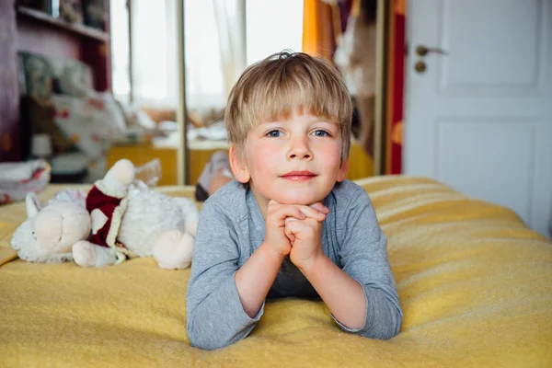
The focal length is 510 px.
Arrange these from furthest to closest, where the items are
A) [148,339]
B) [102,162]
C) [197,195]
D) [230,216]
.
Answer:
[102,162] > [197,195] > [230,216] > [148,339]

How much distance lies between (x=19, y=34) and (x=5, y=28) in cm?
19

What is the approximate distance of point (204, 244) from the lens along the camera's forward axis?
86 cm

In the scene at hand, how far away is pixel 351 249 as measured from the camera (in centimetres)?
89

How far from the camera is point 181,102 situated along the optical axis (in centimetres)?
296

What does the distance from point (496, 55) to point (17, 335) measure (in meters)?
3.32

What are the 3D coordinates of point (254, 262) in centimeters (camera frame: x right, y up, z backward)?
(-3, -12, -75)

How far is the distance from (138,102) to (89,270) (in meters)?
2.48

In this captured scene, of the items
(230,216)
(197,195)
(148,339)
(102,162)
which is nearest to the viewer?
(148,339)

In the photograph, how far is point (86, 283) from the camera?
969 millimetres

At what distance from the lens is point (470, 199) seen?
1.64 meters

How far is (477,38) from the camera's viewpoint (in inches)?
130

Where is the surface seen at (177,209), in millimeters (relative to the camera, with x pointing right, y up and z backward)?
(-235, -60, -1205)

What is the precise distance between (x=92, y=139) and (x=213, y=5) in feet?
3.69

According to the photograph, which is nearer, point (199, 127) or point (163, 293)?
point (163, 293)

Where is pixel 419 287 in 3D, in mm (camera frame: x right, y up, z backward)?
(277, -199, -975)

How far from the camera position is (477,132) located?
334 cm

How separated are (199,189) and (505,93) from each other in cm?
244

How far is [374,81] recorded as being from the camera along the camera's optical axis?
343cm

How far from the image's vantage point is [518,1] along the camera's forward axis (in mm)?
3270

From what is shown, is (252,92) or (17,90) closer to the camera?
(252,92)

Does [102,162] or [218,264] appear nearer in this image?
[218,264]

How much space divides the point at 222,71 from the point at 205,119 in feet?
1.14
